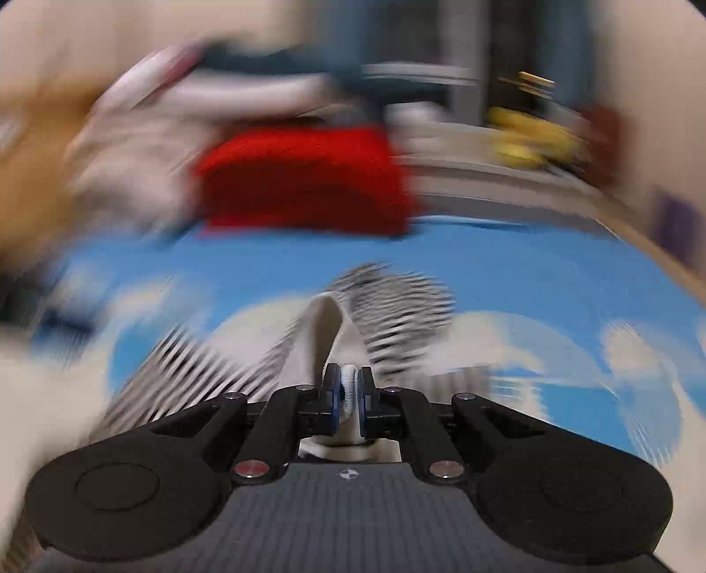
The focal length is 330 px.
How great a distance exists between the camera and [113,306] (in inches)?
19.62

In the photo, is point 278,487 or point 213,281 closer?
point 278,487

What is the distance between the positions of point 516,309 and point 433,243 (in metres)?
0.289

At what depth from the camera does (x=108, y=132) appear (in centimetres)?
74.9

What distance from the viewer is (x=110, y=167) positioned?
761 millimetres

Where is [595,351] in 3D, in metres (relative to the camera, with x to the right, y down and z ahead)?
(0.373, 0.083, 0.396)

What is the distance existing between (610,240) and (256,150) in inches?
43.02

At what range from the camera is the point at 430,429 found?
2.79 inches

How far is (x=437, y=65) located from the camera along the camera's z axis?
5.154 feet

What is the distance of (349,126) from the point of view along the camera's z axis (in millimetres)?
778

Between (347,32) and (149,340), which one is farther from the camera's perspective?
(347,32)

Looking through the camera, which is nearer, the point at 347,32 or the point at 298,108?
the point at 298,108

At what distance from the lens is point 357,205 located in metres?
0.737

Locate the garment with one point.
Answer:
(328, 326)

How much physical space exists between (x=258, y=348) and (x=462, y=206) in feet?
2.740

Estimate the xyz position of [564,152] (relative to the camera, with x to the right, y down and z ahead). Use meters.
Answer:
(0.862, -0.587, 1.032)

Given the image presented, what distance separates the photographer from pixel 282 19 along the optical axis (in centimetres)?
91.7

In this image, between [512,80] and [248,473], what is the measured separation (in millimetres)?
2213
